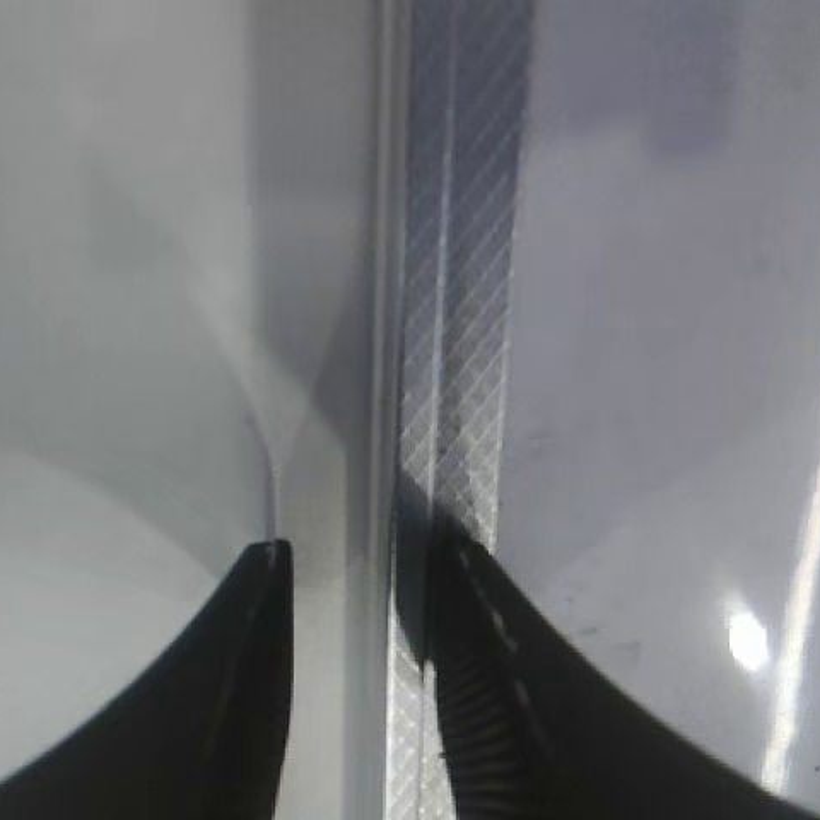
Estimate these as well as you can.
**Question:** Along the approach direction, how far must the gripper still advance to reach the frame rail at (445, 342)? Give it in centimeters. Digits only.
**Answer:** 1.1

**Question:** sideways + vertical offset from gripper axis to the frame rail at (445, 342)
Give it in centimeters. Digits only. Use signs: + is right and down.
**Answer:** [1.0, -4.0]

